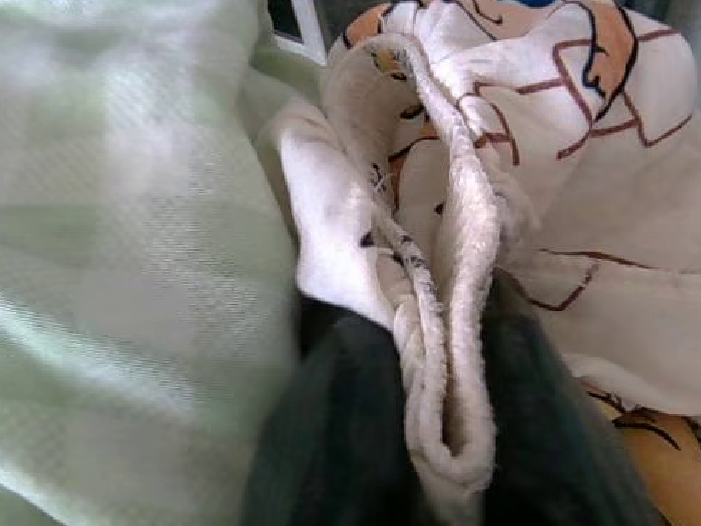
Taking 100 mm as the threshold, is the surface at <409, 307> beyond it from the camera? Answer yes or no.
No.

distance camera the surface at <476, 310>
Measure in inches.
Roughly 2.5 in from the viewpoint.

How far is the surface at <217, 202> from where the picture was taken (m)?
Somewhere near 0.083 m.

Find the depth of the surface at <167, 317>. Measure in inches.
About 2.9 in from the camera.

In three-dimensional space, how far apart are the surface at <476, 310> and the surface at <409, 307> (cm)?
approx 0.8 cm

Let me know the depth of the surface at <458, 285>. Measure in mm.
Around 66 mm.

